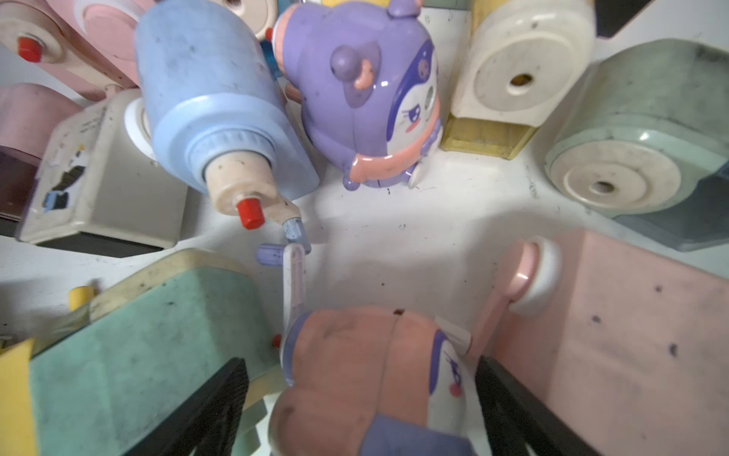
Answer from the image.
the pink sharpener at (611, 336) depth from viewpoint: 8.6 centimeters
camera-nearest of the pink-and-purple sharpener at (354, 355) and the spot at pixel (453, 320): the pink-and-purple sharpener at (354, 355)
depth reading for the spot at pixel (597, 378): 8.3 centimeters
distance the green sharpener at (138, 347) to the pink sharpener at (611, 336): 17.2 centimeters
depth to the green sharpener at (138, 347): 10.0 centimeters
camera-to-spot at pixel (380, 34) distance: 10.1 centimeters
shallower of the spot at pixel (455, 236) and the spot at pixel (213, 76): the spot at pixel (213, 76)
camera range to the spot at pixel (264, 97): 10.2 centimeters
